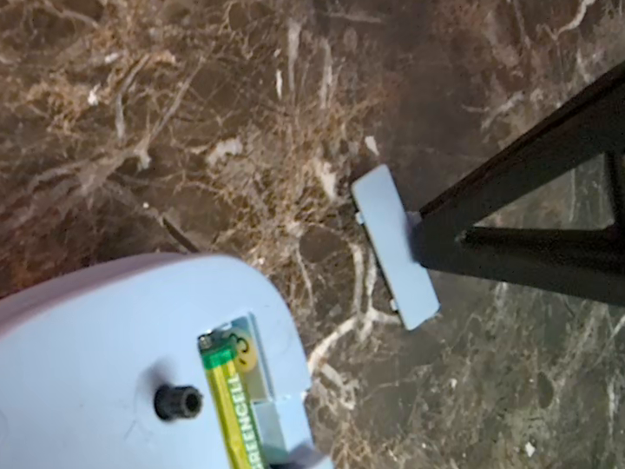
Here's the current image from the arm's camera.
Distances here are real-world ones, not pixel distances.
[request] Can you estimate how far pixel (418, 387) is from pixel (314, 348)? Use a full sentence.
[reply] The direct distance between pixel (314, 348) and pixel (418, 387) works out to 6 cm.
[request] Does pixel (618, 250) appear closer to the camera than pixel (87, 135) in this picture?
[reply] No
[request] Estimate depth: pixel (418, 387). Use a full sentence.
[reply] Relative to the camera, pixel (418, 387) sits at a depth of 25 cm.
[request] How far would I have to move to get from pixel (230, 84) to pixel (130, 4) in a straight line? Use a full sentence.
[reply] distance from pixel (230, 84) to pixel (130, 4) is roughly 4 cm
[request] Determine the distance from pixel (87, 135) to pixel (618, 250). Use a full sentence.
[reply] The segment joining pixel (87, 135) and pixel (618, 250) has a length of 17 cm.
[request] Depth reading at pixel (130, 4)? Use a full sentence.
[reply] The estimated depth of pixel (130, 4) from the camera is 17 cm.
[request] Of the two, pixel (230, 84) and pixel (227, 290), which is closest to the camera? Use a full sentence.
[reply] From the camera's viewpoint, the closer of pixel (230, 84) and pixel (227, 290) is pixel (227, 290).
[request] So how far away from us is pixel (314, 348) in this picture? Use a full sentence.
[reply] Relative to the camera, pixel (314, 348) sits at a depth of 20 cm.
